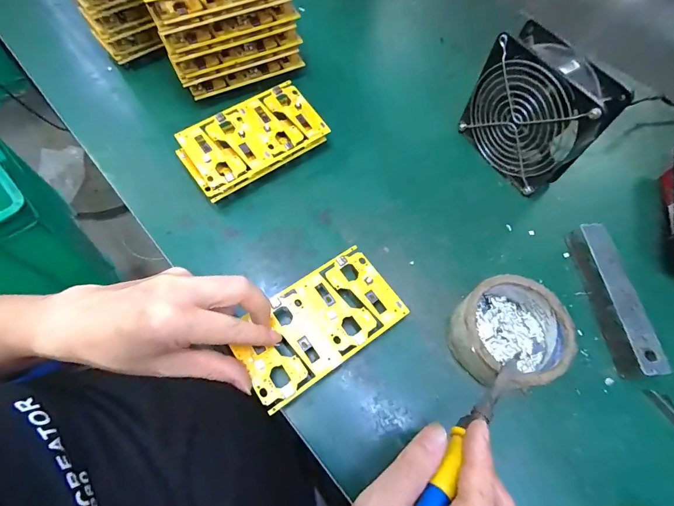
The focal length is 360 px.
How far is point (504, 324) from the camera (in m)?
0.274
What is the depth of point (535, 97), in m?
0.330
